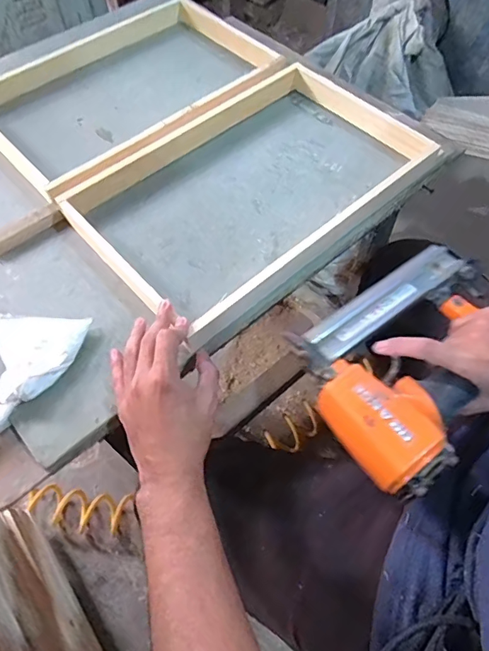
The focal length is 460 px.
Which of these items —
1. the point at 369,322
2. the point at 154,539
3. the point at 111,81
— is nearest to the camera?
the point at 154,539

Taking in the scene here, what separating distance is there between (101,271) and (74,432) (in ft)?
0.589

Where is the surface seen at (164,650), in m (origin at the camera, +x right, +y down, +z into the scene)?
(-0.050, 0.205, 0.289)

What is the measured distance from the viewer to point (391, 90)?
78.3 centimetres

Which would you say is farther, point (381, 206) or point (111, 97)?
point (111, 97)

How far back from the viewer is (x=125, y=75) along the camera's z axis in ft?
2.298

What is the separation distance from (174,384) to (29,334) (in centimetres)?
16.5

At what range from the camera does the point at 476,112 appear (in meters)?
0.760

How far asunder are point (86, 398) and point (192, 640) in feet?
0.732

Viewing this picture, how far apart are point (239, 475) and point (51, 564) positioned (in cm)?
40.1

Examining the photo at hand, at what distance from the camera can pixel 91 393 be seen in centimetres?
43.1

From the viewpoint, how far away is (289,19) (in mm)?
1278

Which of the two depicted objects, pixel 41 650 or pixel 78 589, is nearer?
pixel 41 650

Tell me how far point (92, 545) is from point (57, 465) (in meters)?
0.467

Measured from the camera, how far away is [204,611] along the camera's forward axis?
0.975ft

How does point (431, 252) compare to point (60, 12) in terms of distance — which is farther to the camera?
point (60, 12)

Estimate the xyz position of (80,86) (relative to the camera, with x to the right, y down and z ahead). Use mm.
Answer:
(-242, -354, 680)

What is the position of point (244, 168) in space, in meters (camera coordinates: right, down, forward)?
(0.000, -0.198, 0.578)

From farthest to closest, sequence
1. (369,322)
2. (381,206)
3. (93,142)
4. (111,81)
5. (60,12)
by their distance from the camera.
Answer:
1. (60,12)
2. (111,81)
3. (93,142)
4. (381,206)
5. (369,322)

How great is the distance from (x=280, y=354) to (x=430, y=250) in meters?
0.530

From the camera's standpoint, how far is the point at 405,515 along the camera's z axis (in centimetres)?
40.5

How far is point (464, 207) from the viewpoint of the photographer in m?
0.792

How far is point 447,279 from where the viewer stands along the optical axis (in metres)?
0.461
